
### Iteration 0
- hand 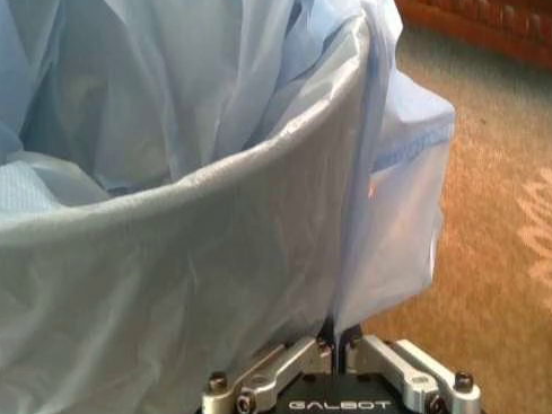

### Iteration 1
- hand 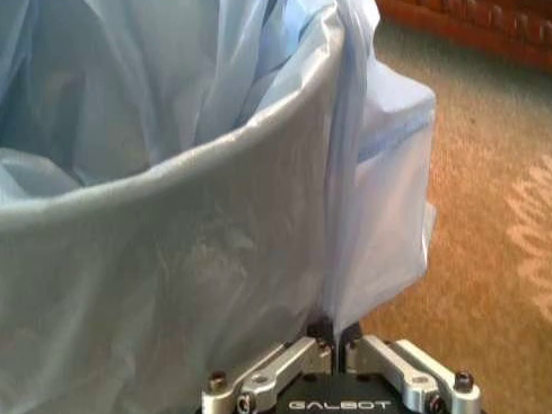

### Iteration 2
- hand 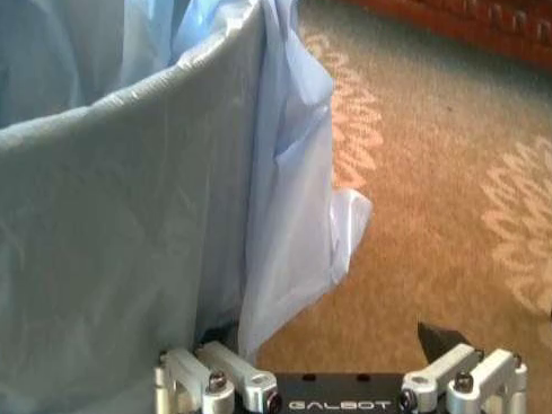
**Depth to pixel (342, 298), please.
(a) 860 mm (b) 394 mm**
b

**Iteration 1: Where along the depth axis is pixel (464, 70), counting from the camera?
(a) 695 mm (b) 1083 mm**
a

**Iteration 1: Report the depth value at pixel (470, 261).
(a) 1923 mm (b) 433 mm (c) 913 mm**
b

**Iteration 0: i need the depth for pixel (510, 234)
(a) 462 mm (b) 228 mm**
a

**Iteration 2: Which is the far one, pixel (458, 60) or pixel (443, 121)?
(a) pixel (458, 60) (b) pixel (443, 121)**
a

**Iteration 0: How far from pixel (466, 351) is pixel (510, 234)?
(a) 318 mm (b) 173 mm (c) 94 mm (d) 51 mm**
b

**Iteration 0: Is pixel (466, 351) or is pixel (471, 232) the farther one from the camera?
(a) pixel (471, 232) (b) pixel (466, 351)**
a

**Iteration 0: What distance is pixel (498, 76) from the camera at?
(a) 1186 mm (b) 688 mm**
b

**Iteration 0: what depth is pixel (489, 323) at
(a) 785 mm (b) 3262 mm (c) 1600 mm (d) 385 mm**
d

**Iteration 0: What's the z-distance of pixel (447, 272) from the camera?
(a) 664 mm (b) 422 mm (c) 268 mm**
b

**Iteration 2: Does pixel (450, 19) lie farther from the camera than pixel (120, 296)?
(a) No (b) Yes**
b

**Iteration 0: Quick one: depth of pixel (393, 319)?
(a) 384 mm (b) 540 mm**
a

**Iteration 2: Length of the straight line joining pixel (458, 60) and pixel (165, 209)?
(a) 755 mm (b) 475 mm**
a

